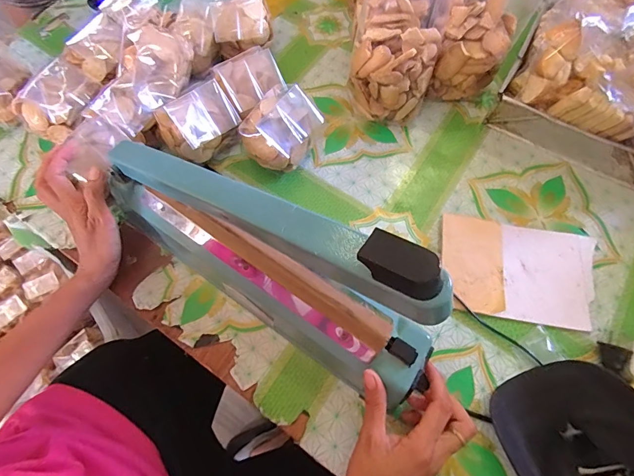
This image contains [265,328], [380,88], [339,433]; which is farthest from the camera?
[380,88]

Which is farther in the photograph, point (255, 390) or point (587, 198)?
point (587, 198)

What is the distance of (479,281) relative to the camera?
46.3 centimetres

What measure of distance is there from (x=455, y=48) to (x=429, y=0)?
0.082 m

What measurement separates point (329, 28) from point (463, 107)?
26.6 cm

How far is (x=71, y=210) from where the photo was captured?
0.411 m

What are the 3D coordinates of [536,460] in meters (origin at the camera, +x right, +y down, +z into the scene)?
(0.200, 0.200, 0.374)

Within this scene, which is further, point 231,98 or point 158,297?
point 231,98

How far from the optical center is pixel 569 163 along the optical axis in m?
0.529

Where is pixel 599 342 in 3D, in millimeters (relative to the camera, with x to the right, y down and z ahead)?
(312, 112, 440)

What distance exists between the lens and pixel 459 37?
48.6cm

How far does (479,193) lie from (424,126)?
0.418 feet

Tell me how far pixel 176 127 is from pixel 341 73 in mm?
283

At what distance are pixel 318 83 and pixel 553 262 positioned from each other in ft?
1.369

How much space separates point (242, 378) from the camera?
42.3 centimetres

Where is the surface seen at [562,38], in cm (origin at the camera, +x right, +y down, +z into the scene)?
(29.5, -24.1, 43.9)

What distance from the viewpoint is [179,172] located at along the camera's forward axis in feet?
1.151

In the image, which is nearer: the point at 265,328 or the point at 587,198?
the point at 265,328

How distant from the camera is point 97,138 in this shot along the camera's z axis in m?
0.467

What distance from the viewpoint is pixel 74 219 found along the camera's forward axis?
41.2 cm

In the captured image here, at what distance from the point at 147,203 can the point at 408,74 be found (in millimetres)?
359

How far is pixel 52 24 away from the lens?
2.088 feet

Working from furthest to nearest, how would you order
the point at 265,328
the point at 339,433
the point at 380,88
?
the point at 380,88
the point at 265,328
the point at 339,433
